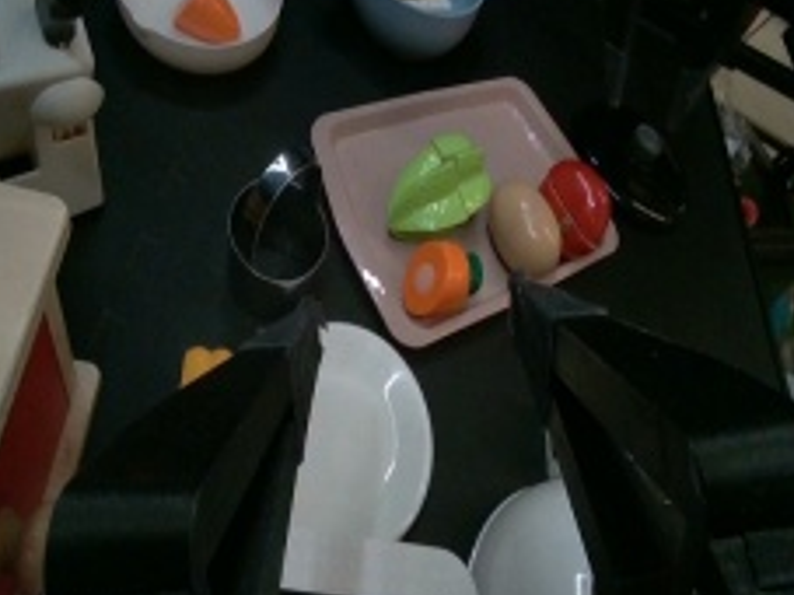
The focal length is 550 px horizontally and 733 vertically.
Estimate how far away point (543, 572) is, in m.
0.254
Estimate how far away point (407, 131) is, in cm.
46.4
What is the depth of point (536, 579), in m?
0.255
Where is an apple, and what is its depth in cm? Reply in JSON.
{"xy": [578, 204], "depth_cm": 43.1}
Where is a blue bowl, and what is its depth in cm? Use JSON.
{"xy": [414, 29], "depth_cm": 47.5}
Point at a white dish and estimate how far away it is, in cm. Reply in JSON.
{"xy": [372, 463], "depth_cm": 31.5}
